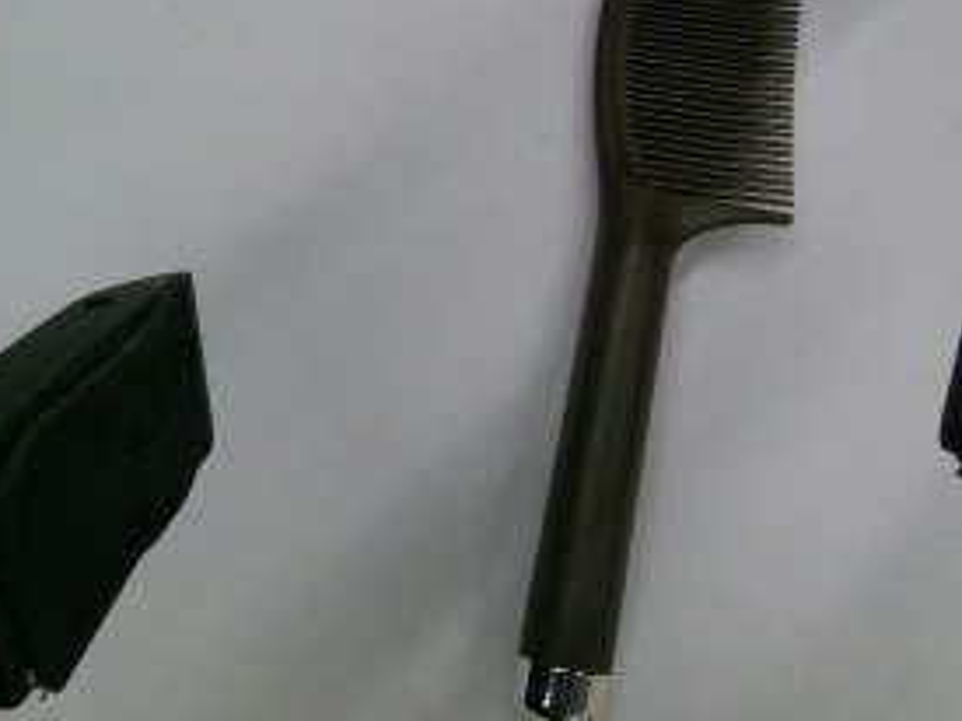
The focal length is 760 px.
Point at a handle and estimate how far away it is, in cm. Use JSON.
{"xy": [571, 621], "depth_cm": 14.6}
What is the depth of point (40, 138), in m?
0.188
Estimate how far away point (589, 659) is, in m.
0.144
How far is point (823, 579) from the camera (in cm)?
17.0
